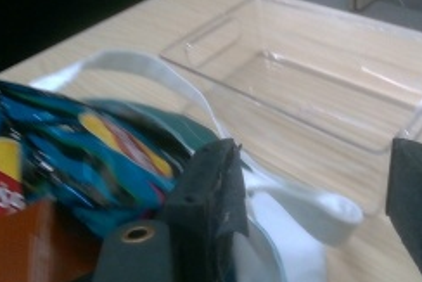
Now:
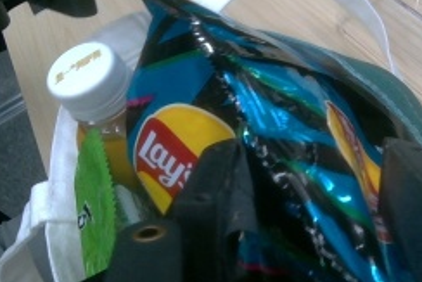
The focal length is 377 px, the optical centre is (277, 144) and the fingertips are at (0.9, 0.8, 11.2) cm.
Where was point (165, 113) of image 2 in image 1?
out of view
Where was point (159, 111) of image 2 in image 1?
out of view
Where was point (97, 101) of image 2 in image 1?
out of view
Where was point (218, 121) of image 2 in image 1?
[19, 142]
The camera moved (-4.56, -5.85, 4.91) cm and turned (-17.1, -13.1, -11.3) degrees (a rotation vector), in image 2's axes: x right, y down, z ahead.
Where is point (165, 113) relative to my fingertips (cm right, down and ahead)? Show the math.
In image 1: out of view, so can't triangulate
Estimated depth ≈ 12.6 cm
Right of the camera = (x - centre x) × depth / focal length = (165 - 277) × 12.6 / 377 = -3.7 cm
Down from the camera = (y - centre y) × depth / focal length = (113 - 144) × 12.6 / 377 = -1.0 cm
From the fingertips = (right, down, depth) - fingertips = (-3.7, -1.0, 12.6) - (0.9, 0.8, 11.2) = (-4.6, -1.8, 1.4) cm
Between the fingers? no
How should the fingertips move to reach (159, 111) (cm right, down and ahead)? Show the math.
In image 1: out of view, so can't triangulate
Estimated depth ≈ 12.8 cm
Right of the camera = (x - centre x) × depth / focal length = (159 - 277) × 12.8 / 377 = -4.0 cm
Down from the camera = (y - centre y) × depth / focal length = (111 - 144) × 12.8 / 377 = -1.1 cm
From the fingertips = (right, down, depth) - fingertips = (-4.0, -1.1, 12.8) - (0.9, 0.8, 11.2) = (-4.9, -1.9, 1.6) cm
Between the fingers? no
